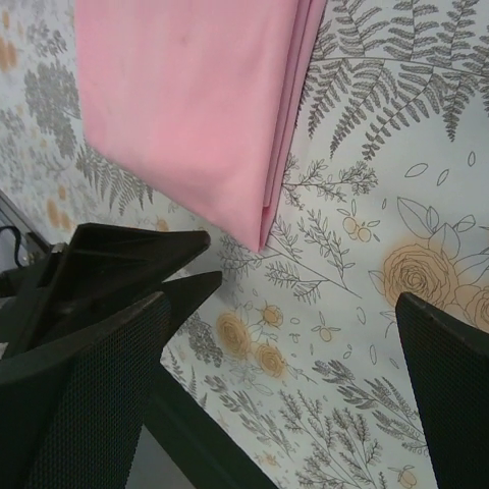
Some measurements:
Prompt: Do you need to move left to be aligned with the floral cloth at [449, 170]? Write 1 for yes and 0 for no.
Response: 0

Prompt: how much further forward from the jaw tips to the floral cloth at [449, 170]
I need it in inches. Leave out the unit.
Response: 2.6

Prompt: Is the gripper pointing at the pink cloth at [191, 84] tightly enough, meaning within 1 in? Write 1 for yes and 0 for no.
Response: 0

